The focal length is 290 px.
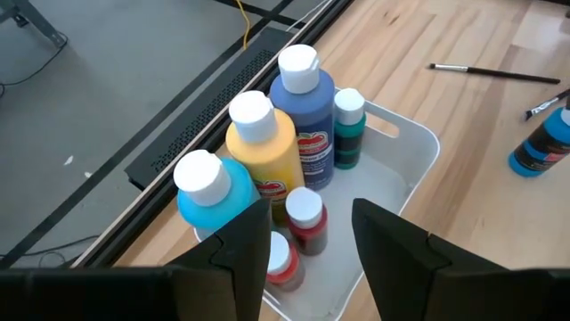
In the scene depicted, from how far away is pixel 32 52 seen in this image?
2059mm

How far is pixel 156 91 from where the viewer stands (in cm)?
170.0

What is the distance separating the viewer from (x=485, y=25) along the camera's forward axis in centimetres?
42.6

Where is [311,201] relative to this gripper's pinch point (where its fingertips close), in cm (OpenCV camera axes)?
(0.7, 0.9, 10.1)

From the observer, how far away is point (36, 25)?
1939 mm

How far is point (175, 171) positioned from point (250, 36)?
189.5 centimetres

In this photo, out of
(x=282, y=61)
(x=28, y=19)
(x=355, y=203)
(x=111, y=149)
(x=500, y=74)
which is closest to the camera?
(x=355, y=203)

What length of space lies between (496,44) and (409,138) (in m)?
0.27

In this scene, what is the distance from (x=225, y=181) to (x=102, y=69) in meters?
2.15

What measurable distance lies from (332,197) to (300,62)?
16.7 cm

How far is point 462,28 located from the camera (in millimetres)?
429

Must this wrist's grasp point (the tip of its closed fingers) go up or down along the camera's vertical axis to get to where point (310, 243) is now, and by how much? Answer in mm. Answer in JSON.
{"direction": "down", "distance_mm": 50}

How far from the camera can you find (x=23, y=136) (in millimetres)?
1641

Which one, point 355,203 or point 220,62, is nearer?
point 355,203

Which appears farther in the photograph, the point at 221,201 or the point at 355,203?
the point at 221,201

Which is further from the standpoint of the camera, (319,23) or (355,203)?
(319,23)

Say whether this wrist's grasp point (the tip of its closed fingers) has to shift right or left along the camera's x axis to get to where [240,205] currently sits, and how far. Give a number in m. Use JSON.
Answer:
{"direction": "left", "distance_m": 0.039}

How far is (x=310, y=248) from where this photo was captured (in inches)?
10.29

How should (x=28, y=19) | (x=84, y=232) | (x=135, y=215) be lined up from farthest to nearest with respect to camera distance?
(x=28, y=19) → (x=84, y=232) → (x=135, y=215)

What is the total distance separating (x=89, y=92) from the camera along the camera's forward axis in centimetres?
177.3

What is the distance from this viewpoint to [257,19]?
1.94m

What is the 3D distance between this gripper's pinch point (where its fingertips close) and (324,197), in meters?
0.21

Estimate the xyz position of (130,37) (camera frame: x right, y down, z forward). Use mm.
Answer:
(-1104, -880, 2010)

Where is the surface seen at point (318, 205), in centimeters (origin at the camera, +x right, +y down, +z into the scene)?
(2.2, 3.1, 20.9)

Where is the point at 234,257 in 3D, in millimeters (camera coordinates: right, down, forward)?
(-12, 21, 64)

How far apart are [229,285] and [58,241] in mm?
1622

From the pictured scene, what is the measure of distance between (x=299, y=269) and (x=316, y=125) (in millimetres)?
117
